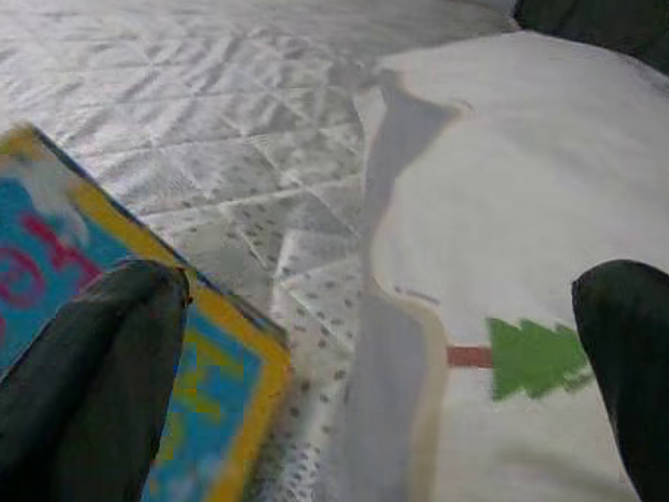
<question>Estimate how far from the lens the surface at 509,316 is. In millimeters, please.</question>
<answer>243 millimeters</answer>
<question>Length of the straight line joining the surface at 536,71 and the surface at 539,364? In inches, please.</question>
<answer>10.8 inches</answer>
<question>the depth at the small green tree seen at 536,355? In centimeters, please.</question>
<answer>22.6 centimeters</answer>
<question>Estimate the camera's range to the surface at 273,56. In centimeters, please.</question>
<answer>80.9 centimeters</answer>
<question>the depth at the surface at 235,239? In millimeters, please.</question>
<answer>472 millimeters</answer>
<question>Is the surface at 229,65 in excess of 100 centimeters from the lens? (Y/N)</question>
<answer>N</answer>
